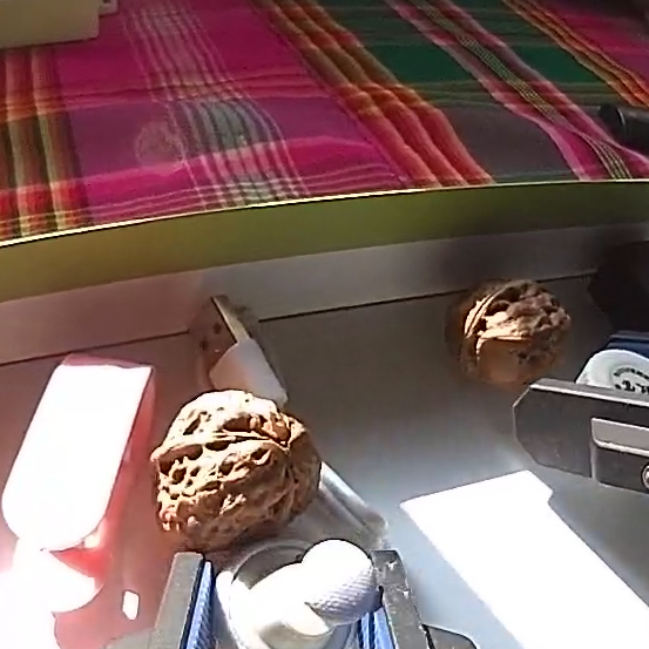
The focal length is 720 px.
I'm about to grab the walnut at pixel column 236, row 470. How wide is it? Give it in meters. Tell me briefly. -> 0.028m wide.
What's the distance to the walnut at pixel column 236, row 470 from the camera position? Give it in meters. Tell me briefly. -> Somewhere near 0.116m.
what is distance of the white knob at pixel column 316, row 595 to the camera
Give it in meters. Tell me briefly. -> That's 0.102m.
